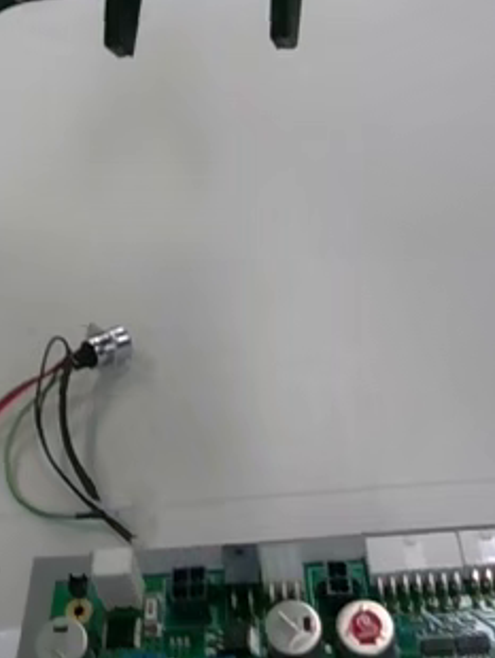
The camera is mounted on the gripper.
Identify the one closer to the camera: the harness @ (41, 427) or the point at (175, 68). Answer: the harness @ (41, 427)
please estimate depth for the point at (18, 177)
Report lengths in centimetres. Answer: around 81.3 centimetres
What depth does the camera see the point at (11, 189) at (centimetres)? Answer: around 79.3 centimetres
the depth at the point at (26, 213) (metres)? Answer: around 0.760 metres
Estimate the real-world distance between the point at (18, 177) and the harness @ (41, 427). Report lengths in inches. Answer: around 13.7 inches
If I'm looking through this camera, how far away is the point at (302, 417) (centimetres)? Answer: around 54.2 centimetres
